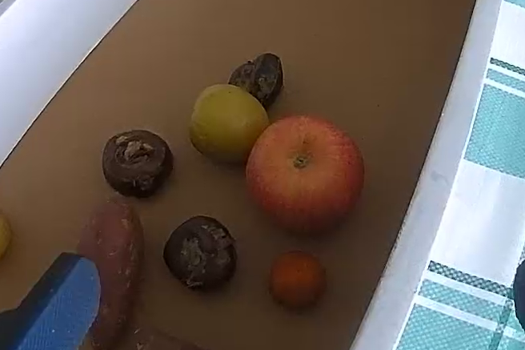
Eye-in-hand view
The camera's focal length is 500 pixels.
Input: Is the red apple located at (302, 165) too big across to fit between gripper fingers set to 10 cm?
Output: no
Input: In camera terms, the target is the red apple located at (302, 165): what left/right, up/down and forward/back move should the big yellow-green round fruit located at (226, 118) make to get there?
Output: right 4.6 cm, then down 2.5 cm, then back 3.2 cm
